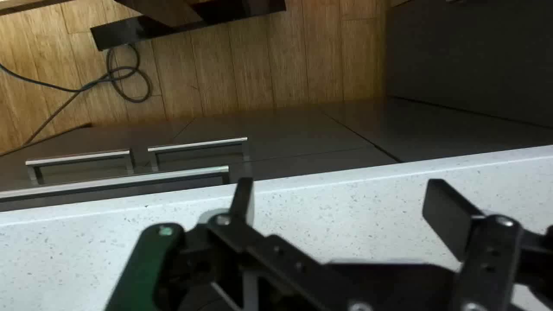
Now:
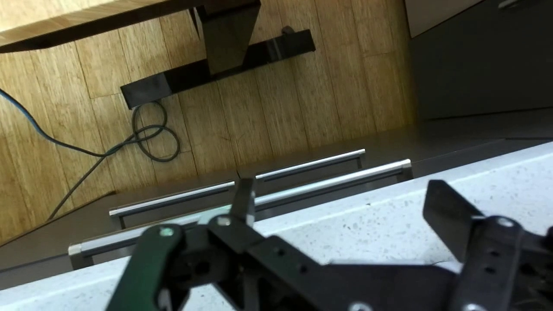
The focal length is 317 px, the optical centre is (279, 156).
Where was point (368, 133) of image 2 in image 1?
[334, 99]
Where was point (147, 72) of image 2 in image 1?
[123, 14]
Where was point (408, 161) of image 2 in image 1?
[227, 167]
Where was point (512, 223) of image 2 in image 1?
on the gripper
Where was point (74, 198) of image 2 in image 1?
[55, 124]
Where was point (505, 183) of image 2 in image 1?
[261, 203]
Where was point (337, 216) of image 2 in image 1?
[120, 211]
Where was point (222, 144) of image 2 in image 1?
[190, 92]
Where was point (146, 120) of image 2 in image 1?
[120, 61]
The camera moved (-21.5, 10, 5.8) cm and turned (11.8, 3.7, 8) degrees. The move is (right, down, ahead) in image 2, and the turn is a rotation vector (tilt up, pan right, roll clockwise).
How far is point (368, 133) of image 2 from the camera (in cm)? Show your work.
In image 1: (334, 99)
Lens distortion: small
Corrected for the turn = (334, 99) rotated by (-11.8, -3.7, -8) degrees = (309, 159)
Shift in x = 309 - 368 = -59 px
Pixels from centre = 309 - 279 = 30 px
Depth = (focal length · move right - pixels from centre · move ahead) / shift = (317 · (-21.5) - 30 · 5.8) / (-59) = (-6815.5 - 174) / (-59) = -6989.5 / (-59) = 118.5 cm
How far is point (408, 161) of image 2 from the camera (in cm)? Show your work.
In image 1: (227, 167)
Lens distortion: small
Corrected for the turn = (227, 167) rotated by (-11.8, -3.7, -8) degrees = (211, 243)
Shift in x = 211 - 408 = -197 px
Pixels from centre = 211 - 279 = -68 px
Depth = (focal length · move right - pixels from centre · move ahead) / shift = (317 · (-21.5) - (-68) · 5.8) / (-197) = (-6815.5 - (-394.4)) / (-197) = -6421.1 / (-197) = 32.6 cm
